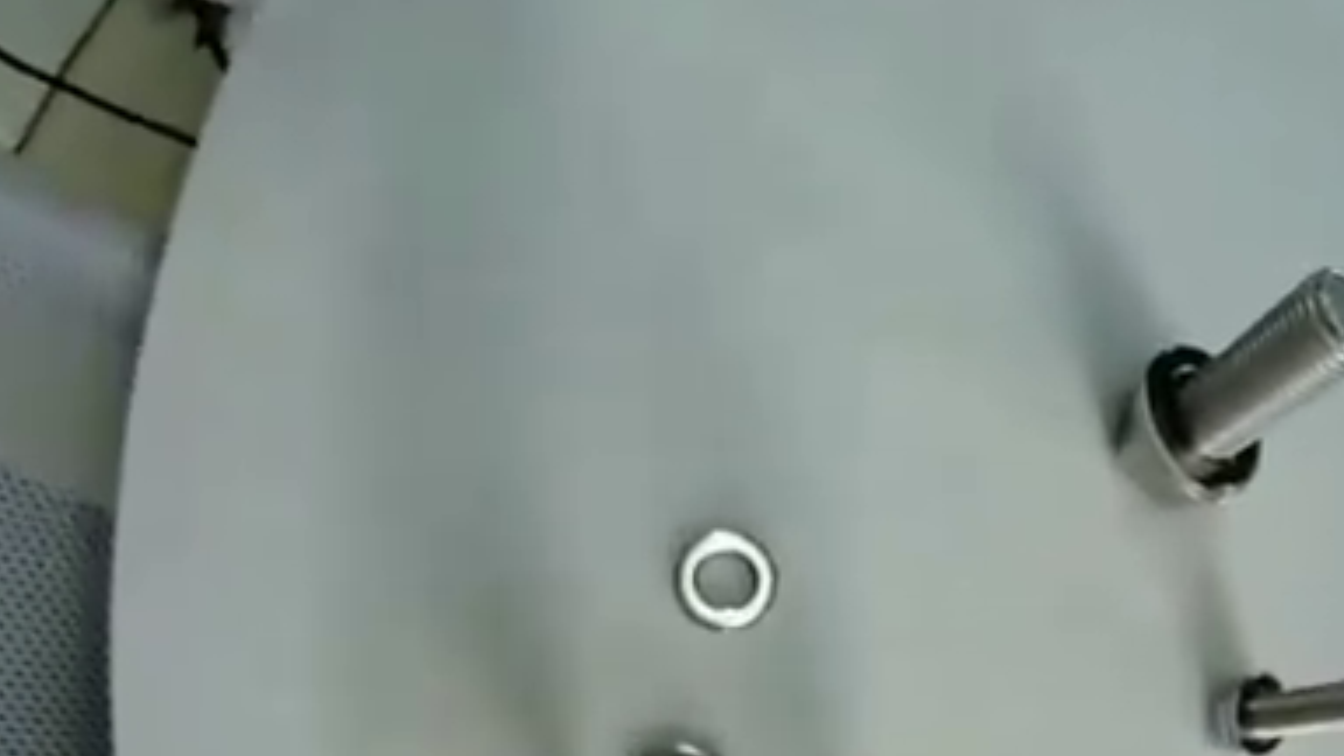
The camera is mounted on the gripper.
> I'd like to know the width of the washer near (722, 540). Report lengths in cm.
1.9 centimetres
